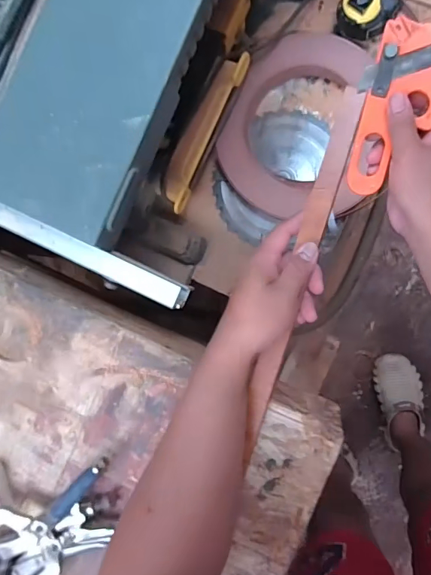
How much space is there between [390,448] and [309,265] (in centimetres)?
98.7

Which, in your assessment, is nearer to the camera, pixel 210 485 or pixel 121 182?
pixel 210 485

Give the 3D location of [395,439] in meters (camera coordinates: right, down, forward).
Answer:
(0.490, 0.410, 1.068)

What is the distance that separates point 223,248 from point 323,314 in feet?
1.800

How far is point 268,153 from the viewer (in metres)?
0.706

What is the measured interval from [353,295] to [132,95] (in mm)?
930

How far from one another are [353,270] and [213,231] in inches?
23.99

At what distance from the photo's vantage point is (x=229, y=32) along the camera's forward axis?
0.658m

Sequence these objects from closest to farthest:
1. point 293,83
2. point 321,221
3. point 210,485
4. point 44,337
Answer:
1. point 210,485
2. point 321,221
3. point 44,337
4. point 293,83

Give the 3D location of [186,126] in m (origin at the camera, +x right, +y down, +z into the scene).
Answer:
(-0.038, -0.251, 0.674)

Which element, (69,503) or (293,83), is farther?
(293,83)

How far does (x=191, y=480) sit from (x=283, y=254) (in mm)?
211

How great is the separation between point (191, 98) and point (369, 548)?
0.784m

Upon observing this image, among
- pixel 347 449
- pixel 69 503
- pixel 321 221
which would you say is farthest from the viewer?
pixel 347 449

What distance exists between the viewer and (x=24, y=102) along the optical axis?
0.469 meters

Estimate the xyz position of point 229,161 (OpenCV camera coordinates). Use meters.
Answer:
(0.029, -0.213, 0.717)

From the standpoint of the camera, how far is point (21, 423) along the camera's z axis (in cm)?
48.4

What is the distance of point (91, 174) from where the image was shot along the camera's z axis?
45.1 cm

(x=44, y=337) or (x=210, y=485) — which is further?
(x=44, y=337)

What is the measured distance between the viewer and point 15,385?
19.21 inches

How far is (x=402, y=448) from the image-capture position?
102.8cm

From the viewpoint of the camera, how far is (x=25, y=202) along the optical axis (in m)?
0.479

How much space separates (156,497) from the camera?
1.135 feet
